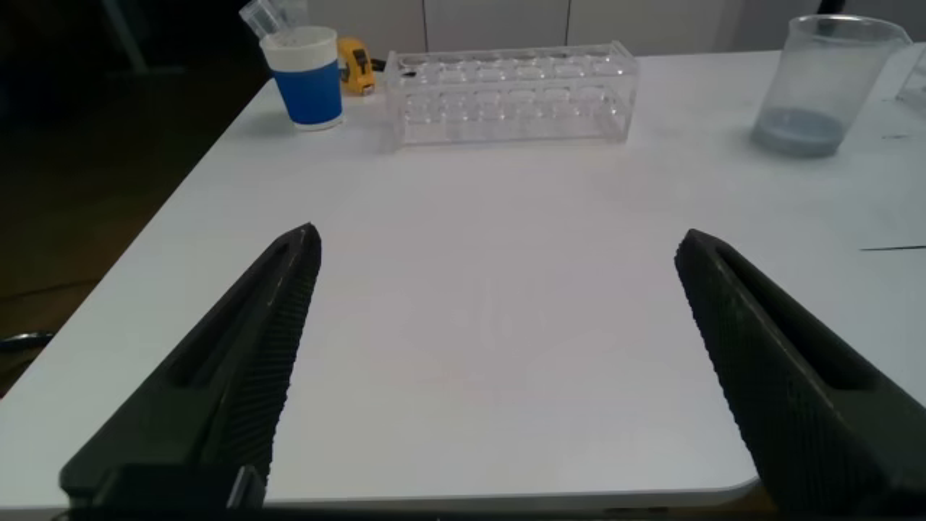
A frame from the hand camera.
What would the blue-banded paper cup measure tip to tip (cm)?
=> Tip to tip, the blue-banded paper cup measures about 10.6 centimeters.
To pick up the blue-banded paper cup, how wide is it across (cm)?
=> Width-wise, the blue-banded paper cup comes in at 6.3 centimeters.
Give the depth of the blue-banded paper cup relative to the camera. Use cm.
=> The image puts the blue-banded paper cup at a depth of 45.8 centimeters.
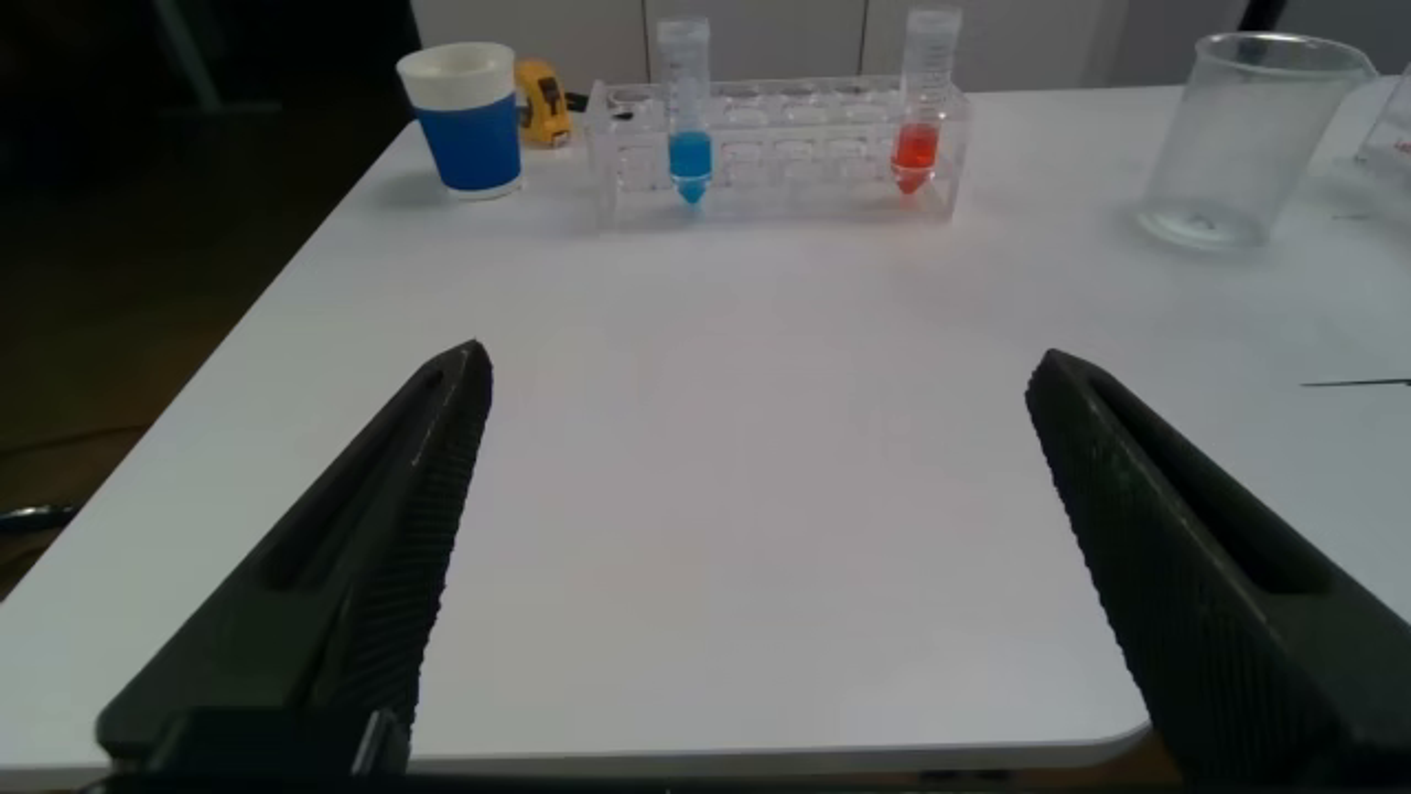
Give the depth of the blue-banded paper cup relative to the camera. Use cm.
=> The image puts the blue-banded paper cup at a depth of 45.5 centimeters.
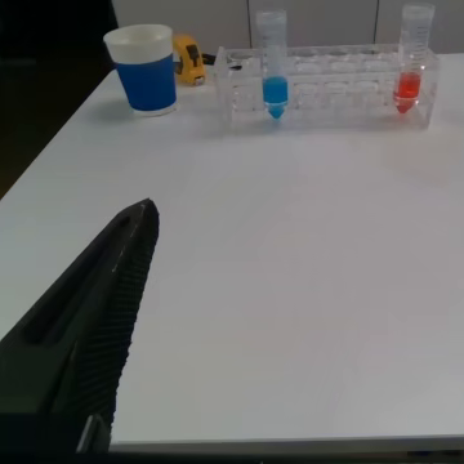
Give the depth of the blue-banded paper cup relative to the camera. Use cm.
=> The image puts the blue-banded paper cup at a depth of 45.6 centimeters.
